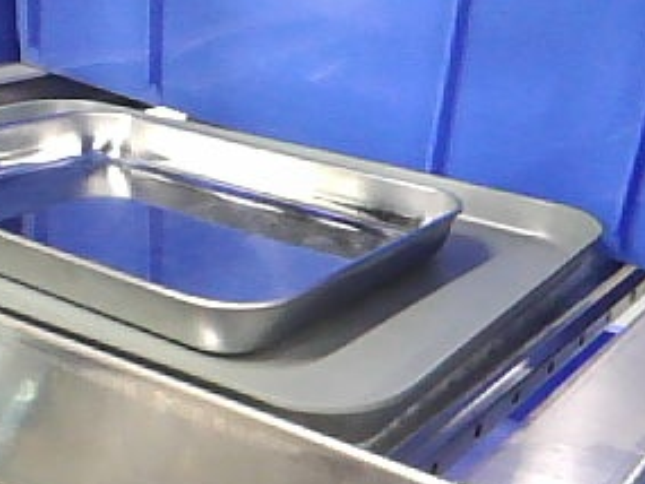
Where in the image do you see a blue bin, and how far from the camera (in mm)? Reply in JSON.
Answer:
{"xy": [465, 16], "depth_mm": 527}

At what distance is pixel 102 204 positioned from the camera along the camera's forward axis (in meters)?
0.552

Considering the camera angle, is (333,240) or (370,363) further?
(333,240)

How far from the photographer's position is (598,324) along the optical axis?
501 millimetres

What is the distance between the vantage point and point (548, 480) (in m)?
0.295

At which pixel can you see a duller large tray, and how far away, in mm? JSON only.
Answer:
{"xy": [510, 254], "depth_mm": 498}

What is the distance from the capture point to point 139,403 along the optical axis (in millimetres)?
342

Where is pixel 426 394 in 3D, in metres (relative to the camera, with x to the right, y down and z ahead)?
(0.035, 0.051, 0.373)

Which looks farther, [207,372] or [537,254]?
[537,254]

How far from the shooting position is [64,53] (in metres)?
0.700

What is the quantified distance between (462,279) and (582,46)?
0.394 ft

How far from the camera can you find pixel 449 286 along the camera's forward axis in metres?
0.461

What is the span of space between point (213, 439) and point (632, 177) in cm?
26.5

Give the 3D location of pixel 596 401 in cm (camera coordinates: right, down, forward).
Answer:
(8.4, 4.9, 34.1)

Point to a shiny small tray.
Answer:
[150, 220]

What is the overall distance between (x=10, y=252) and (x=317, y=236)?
15.7 centimetres

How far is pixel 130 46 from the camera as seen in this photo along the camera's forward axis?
66.5 cm

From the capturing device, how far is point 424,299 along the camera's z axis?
0.448 meters

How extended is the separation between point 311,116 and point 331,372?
0.809 ft

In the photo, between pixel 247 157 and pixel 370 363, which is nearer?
pixel 370 363
